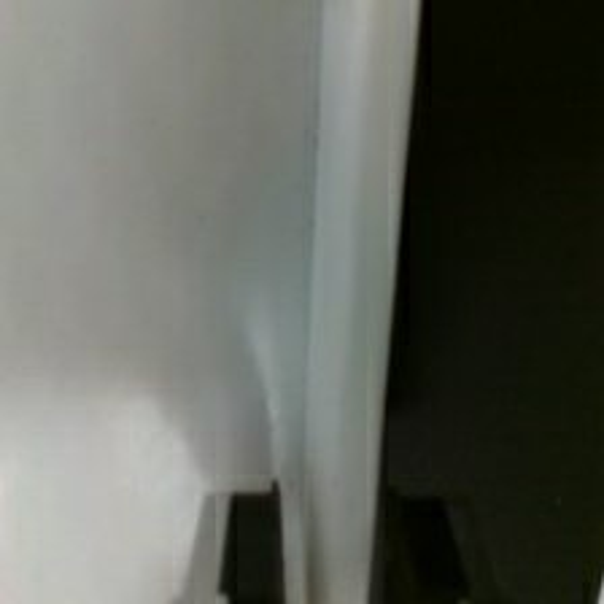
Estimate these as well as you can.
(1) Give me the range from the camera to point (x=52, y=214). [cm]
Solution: 6.4 cm
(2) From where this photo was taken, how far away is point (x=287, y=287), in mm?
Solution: 73 mm
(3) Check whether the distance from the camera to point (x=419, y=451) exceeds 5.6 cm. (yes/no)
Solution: yes
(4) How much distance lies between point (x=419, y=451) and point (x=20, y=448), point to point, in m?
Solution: 0.071 m
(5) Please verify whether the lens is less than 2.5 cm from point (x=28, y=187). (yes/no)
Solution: no
